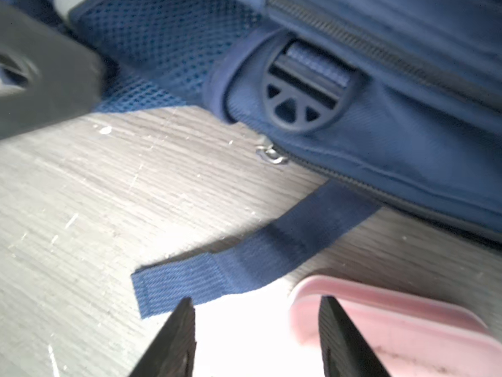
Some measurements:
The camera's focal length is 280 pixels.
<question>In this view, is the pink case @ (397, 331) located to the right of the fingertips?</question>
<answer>Yes.</answer>
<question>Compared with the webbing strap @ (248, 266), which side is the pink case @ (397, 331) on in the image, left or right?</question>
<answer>Right.</answer>
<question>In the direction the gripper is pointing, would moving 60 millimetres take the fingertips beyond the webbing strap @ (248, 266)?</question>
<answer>Yes.</answer>
